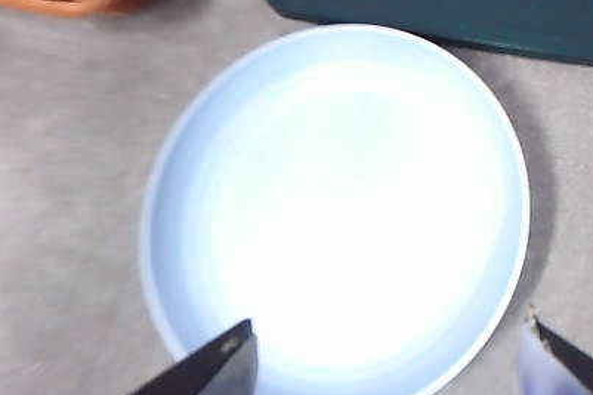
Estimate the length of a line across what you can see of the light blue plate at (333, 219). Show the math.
True size ≈ 19.8 cm
Edge pixels: (186, 110), (489, 340)
Size in the image = √((489 − 186)² + (340 − 110)²) = 380 px
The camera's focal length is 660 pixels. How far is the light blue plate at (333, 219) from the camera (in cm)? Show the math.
Depth = focal length × true size ÷ size in the image = 660 × 19.8 ÷ 380 = 34.4 cm
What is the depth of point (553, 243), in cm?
31.2
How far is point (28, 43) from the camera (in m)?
0.428
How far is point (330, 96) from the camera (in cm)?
36.1
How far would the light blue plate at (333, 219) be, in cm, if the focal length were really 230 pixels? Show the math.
Depth = focal length × true size ÷ size in the image = 230 × 19.8 ÷ 380 = 12.0 cm
